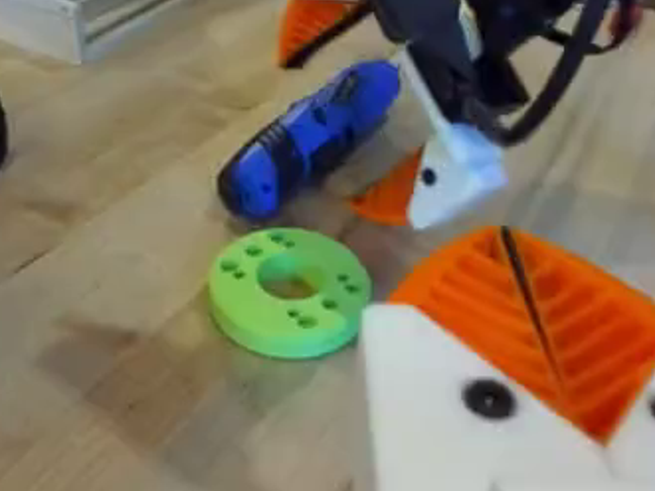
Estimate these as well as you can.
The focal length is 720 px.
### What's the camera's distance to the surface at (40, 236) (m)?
about 0.42 m

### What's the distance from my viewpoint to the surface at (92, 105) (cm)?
about 55 cm

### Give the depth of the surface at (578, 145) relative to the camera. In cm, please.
about 58 cm

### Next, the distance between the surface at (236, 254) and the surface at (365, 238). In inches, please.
about 4 in

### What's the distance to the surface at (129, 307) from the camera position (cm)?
about 39 cm

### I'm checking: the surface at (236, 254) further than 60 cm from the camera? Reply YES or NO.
NO

